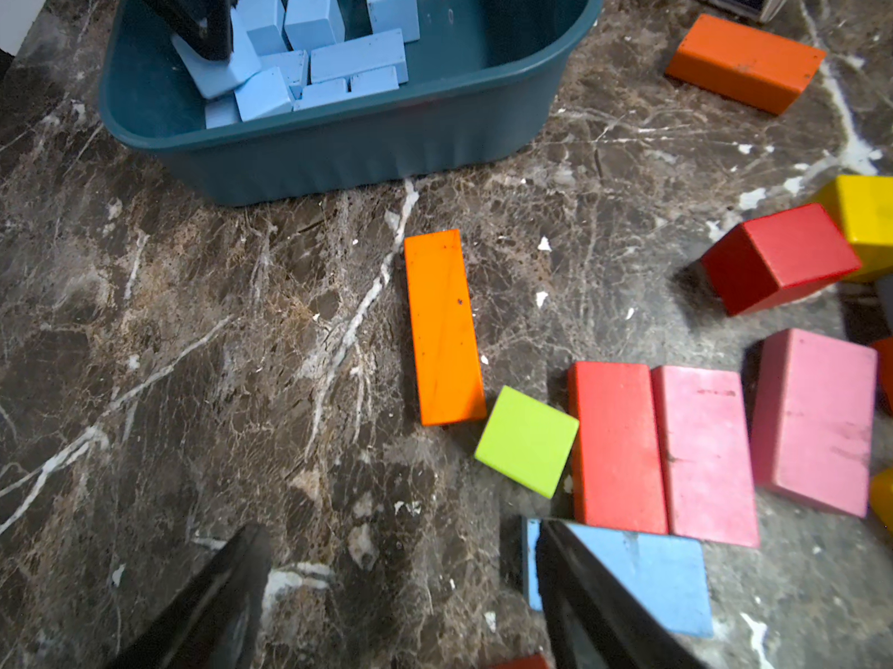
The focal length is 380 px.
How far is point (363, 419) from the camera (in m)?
0.184
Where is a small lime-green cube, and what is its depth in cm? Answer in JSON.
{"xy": [526, 442], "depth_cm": 14.2}
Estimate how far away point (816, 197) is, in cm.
15.9
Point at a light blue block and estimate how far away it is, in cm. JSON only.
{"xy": [373, 52], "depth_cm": 23.4}
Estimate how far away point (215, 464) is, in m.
0.190
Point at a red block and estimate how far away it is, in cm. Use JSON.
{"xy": [619, 498], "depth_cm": 14.4}
